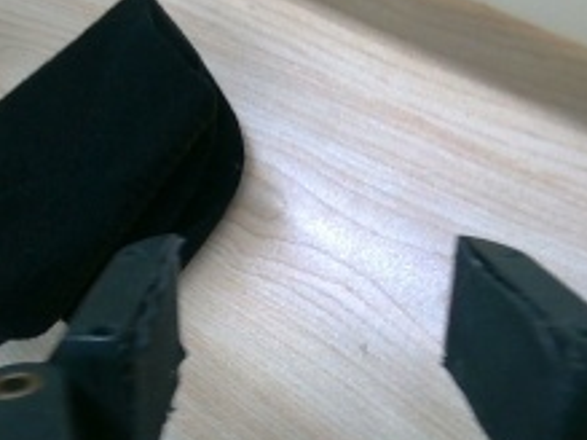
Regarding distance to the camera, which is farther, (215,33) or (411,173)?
(215,33)

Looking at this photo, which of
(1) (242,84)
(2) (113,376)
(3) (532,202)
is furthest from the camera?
(1) (242,84)

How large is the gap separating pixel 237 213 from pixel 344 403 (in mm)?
66

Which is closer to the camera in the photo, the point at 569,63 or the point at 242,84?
the point at 569,63

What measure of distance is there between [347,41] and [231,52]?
0.040 m

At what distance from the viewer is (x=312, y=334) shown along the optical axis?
0.165 metres

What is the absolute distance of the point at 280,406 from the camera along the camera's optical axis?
0.159 meters

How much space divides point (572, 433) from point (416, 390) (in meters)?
0.083

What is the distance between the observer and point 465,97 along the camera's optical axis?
180 mm

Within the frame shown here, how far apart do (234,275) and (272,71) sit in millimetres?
71

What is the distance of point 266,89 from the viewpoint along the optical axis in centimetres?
19.6

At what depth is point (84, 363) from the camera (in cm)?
7.1

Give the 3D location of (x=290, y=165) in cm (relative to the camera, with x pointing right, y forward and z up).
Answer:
(-0.1, 18.5, 1.7)

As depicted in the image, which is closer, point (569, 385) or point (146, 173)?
point (569, 385)

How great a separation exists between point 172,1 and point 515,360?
0.610 ft

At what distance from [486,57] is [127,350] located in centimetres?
15.3

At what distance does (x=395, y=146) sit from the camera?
180 millimetres

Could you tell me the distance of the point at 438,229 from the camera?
16.8cm

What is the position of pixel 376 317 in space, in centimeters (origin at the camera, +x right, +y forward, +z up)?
(2.3, 16.3, -2.7)

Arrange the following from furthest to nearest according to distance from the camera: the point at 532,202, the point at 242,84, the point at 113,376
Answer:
the point at 242,84
the point at 532,202
the point at 113,376

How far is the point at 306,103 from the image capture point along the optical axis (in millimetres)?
191

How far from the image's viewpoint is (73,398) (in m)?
0.071

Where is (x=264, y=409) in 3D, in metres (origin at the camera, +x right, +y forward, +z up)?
(-0.008, 0.160, -0.053)
